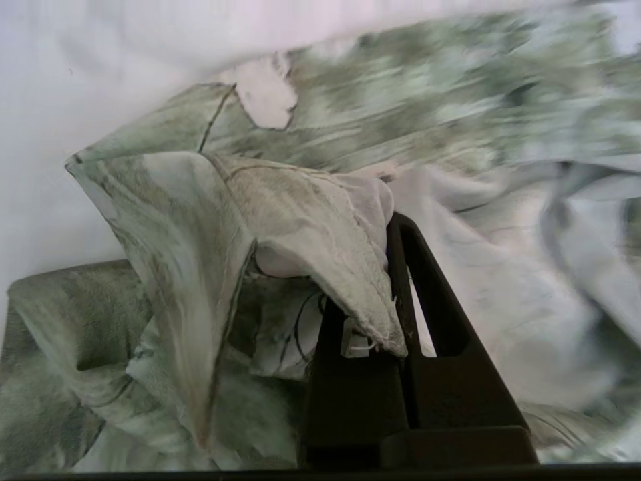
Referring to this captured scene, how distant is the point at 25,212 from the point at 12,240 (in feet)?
0.042

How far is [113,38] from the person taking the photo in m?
0.191

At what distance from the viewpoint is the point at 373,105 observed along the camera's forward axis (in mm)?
201

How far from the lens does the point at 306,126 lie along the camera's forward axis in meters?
0.189

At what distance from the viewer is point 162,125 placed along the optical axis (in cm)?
17.2

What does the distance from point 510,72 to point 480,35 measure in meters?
0.026

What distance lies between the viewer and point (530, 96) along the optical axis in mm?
234

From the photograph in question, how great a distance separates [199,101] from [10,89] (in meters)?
0.080

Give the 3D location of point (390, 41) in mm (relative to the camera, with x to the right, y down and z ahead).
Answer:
(33, -94, 205)

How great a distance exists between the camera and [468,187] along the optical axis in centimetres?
21.0

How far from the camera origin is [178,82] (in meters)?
0.190

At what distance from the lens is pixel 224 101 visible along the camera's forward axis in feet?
0.581

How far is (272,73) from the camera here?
0.188m

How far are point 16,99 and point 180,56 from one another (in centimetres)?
6.9

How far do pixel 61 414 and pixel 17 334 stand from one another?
0.035 meters

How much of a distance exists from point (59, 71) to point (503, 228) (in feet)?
0.719

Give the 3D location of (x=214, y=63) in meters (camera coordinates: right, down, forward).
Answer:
(-0.046, -0.077, 0.193)

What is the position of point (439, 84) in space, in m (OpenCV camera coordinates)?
(0.059, -0.077, 0.214)

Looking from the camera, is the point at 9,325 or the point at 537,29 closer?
the point at 9,325
